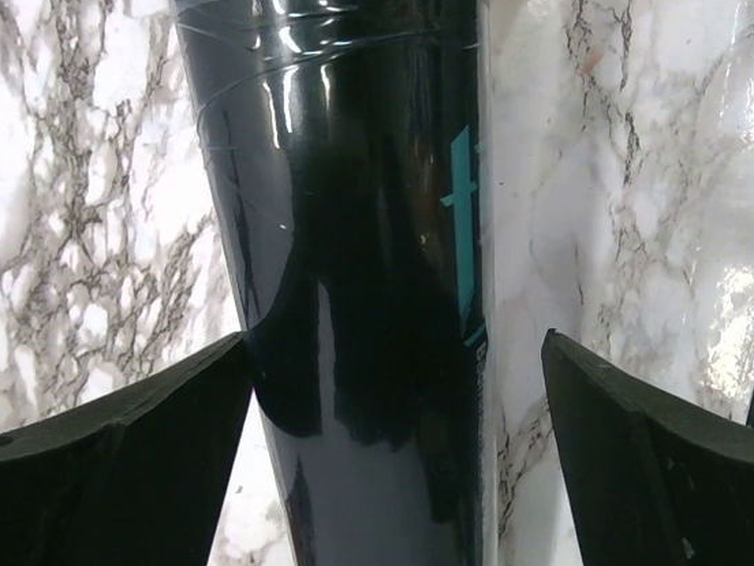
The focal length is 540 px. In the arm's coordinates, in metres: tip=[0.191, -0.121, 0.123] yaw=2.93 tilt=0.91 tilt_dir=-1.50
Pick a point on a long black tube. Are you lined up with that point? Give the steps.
Long black tube: at (331, 56)
Spot straight below the gripper: (398, 348)
Error right in the picture ≈ 0.009 m (as if seen from straight overhead; perspective puts the point's pixel left of the landing spot)
Error up in the picture ≈ 0.059 m
Picture right, in the arm's axes = (cos(yaw), sin(yaw)) = (cos(2.93), sin(2.93)) = (-0.978, 0.210)
Picture up, in the arm's axes = (-sin(yaw), cos(yaw)) = (-0.210, -0.978)
Move = error right × picture right + error up × picture up = 0.009 × (-0.978, 0.210) + 0.059 × (-0.210, -0.978) = (-0.021, -0.056) m
Goal = tip + move = (0.191, -0.121) + (-0.021, -0.056) = (0.170, -0.177) m
Length of the move = √((-0.021)² + (-0.056)²) = 0.060 m
Lined up (within 0.02 m)? 0.060 ≥ 0.02, so no
